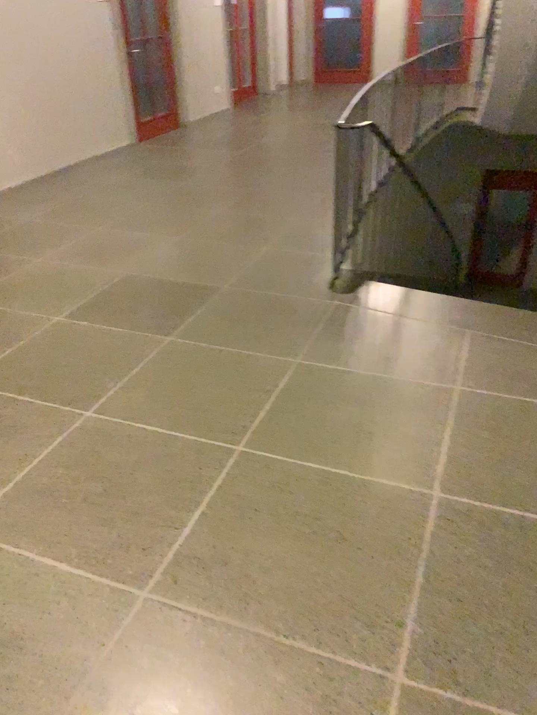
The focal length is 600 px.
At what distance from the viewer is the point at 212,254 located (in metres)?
3.99

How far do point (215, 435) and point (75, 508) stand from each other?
58 centimetres

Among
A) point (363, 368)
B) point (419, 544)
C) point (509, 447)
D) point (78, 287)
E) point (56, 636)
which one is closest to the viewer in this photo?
point (56, 636)

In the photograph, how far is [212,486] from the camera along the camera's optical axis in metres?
2.06

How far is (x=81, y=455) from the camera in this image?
2.23 metres

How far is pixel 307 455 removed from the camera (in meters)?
2.19

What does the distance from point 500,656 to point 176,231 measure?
3547 mm

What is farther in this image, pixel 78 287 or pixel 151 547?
pixel 78 287

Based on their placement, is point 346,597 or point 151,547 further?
point 151,547

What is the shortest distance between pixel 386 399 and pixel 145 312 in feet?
4.80

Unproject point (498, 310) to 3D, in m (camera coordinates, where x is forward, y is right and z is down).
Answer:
(3.15, 1.22, -0.21)

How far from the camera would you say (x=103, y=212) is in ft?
15.8

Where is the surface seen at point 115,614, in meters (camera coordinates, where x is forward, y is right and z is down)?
(1.63, -0.42, 0.73)

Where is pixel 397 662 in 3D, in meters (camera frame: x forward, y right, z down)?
(1.49, 0.32, 0.78)

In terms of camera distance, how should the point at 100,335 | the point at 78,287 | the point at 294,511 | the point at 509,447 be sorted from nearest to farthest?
the point at 294,511
the point at 509,447
the point at 100,335
the point at 78,287

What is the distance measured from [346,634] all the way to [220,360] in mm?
1482

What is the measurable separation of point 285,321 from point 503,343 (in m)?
1.08

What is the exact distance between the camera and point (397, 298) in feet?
10.8

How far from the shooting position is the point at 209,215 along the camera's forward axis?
4688 millimetres

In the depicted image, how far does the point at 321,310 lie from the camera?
3.23 meters

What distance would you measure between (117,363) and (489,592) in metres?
1.86

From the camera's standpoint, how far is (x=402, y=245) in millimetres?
4059
